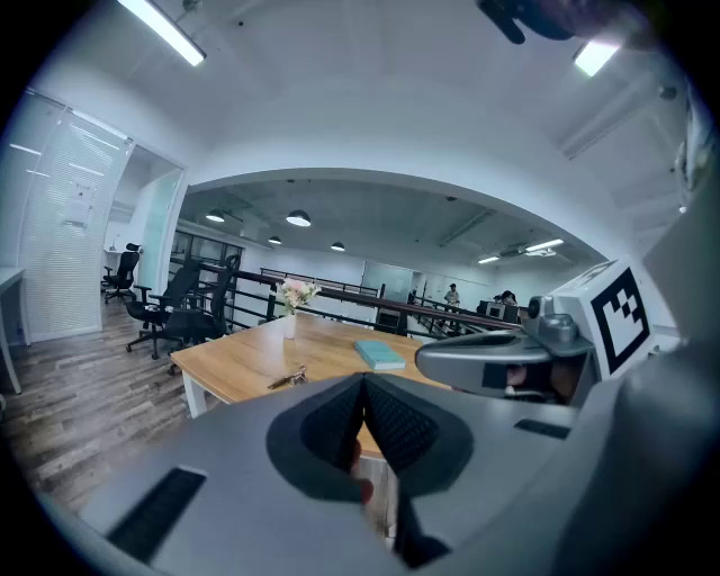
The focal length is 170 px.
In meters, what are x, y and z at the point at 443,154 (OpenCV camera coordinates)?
(0.777, -1.252, 1.249)

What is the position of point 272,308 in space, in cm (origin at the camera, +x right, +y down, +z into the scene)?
(-87.8, 20.4, 158.6)

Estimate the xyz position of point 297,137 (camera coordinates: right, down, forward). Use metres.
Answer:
(-0.697, -1.676, 1.453)

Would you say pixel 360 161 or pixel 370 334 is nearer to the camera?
pixel 370 334

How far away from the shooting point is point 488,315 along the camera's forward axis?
2299 millimetres

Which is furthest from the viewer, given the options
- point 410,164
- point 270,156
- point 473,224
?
point 473,224

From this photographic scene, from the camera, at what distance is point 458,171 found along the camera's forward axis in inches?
48.88

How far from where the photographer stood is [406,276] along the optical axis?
18.569ft

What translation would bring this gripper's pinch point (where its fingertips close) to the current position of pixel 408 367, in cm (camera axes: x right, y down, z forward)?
(21.0, 30.3, 60.1)

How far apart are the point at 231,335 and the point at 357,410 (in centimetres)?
79.9

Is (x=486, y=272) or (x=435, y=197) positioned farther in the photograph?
(x=486, y=272)

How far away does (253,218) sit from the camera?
490.7cm

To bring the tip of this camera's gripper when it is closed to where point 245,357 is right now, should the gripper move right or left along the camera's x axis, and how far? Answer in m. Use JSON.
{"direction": "left", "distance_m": 0.416}

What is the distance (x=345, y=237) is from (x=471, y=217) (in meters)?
3.940

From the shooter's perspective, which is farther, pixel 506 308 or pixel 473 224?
pixel 473 224

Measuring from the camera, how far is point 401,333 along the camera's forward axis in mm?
1412

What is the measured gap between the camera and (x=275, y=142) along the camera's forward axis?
1.498 m

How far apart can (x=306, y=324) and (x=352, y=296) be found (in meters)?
0.467

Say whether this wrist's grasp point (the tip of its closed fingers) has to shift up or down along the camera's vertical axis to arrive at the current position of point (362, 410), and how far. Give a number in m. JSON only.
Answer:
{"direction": "down", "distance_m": 0.026}

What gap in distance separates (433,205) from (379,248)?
2466 millimetres

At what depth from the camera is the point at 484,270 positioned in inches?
205.52

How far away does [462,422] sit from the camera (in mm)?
46

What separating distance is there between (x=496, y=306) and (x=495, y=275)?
13.318 ft

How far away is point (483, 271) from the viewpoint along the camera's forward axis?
522.3 centimetres

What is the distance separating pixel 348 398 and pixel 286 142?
2.358 metres

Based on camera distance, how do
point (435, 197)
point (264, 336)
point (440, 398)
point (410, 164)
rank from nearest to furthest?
point (440, 398), point (264, 336), point (410, 164), point (435, 197)

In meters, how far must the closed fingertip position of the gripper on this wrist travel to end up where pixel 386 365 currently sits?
0.617
